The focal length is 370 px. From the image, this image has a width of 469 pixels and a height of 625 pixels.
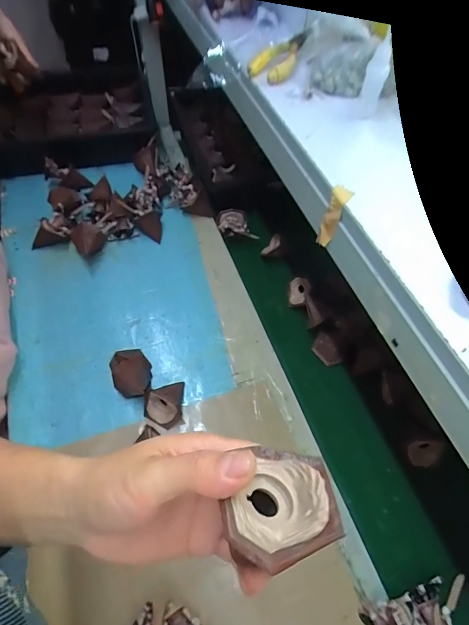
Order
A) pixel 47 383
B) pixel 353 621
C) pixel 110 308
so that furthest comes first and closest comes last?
pixel 110 308 → pixel 47 383 → pixel 353 621

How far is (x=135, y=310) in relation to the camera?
0.695 metres

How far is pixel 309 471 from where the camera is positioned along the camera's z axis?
0.650 feet

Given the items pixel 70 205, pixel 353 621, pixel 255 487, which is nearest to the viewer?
pixel 255 487

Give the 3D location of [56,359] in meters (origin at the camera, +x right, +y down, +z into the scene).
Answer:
(-0.315, 0.082, 0.648)

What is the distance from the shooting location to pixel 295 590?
47.9 cm

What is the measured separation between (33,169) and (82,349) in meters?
0.516

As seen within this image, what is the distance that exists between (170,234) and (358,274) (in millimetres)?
552

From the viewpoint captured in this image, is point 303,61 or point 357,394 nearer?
point 303,61

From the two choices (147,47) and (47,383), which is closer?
(47,383)

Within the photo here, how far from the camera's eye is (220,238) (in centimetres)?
79.1

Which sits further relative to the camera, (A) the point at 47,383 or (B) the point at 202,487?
(A) the point at 47,383

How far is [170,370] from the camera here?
63.3 cm

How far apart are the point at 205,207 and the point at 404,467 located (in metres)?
0.630

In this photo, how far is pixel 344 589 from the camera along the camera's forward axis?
1.555ft

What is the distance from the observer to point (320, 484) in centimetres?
19.0

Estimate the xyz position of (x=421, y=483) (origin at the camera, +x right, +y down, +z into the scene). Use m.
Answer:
(0.275, 0.252, 0.539)

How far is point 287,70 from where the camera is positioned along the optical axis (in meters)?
0.444

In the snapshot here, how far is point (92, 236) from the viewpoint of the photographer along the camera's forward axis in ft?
2.527

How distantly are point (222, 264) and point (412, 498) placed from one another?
0.530 m

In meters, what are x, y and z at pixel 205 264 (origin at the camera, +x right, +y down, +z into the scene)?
(-0.062, -0.103, 0.780)

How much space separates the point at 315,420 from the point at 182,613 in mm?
325

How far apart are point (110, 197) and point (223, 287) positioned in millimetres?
328
